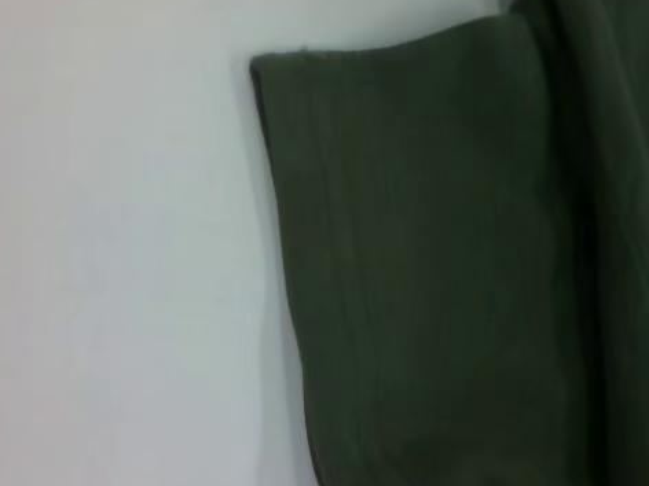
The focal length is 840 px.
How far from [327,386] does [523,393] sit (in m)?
0.053

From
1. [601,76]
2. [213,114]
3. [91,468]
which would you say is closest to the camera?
[91,468]

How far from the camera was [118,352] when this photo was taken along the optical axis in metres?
0.176

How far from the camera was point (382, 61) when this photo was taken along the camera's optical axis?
0.719 feet

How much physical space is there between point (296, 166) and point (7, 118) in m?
0.065

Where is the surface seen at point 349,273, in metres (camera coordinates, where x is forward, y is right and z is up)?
(0.201, 0.006, -0.007)

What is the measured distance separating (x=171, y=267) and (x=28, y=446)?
48mm

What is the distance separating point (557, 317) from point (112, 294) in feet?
0.378

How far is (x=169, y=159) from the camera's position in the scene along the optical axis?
7.55 inches

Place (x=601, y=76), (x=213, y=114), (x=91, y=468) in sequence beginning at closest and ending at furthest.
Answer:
(x=91, y=468)
(x=213, y=114)
(x=601, y=76)

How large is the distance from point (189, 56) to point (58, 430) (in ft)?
0.299

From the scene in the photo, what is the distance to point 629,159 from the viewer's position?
0.741 ft

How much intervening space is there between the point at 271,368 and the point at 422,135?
0.242 ft

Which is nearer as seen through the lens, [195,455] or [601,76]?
[195,455]

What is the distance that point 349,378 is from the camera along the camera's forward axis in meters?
0.195

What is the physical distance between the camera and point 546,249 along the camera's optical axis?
22.5 cm

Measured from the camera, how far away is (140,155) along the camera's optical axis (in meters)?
0.189

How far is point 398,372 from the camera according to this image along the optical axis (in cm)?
20.0

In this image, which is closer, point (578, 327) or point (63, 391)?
point (63, 391)

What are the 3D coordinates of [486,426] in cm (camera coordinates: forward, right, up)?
(20.5, 4.0, -4.5)

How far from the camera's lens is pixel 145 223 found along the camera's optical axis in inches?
7.32

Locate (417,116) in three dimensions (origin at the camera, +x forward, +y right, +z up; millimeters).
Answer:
(219, 24, 33)
